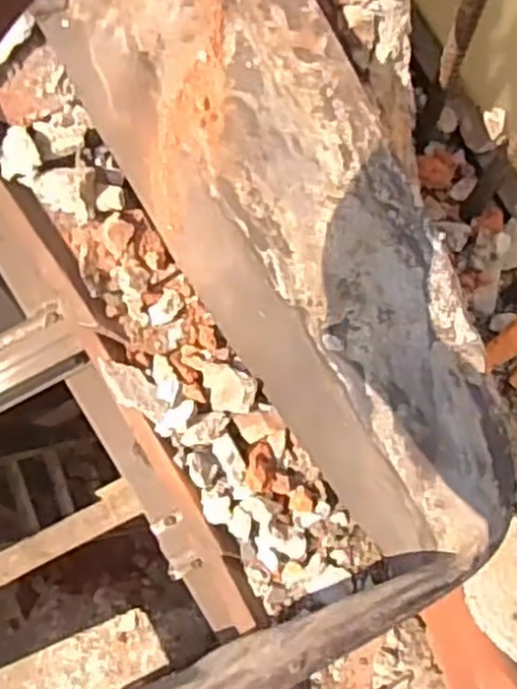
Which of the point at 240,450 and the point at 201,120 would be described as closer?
the point at 201,120

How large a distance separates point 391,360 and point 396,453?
8.1 cm

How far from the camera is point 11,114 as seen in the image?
0.619m

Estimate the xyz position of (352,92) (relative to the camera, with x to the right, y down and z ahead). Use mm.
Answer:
(71, -190, 589)

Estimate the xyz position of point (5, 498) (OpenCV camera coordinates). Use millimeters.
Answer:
(-879, 538, 2799)

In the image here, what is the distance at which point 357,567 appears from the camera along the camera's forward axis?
0.738 metres

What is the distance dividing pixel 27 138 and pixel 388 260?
29.0 cm

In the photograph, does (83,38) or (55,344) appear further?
(55,344)

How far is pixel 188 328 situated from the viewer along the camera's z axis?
0.663 meters

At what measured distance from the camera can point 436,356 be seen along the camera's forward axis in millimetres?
608

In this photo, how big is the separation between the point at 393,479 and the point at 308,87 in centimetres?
33.7

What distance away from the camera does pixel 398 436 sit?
25.64 inches

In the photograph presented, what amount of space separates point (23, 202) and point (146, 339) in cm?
14.5

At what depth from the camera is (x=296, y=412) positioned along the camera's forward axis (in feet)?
2.249

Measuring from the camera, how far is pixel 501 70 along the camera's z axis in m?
0.787

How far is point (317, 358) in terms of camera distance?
2.149 ft

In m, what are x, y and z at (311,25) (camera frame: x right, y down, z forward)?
(0.041, -0.242, 0.593)

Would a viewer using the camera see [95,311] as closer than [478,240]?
Yes

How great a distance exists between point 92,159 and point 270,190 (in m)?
0.144

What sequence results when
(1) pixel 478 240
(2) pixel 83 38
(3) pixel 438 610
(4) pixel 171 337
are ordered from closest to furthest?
(2) pixel 83 38
(4) pixel 171 337
(3) pixel 438 610
(1) pixel 478 240

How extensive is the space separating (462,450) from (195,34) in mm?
379

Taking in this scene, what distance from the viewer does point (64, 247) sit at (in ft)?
2.146

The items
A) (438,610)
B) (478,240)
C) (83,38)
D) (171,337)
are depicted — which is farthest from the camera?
(478,240)
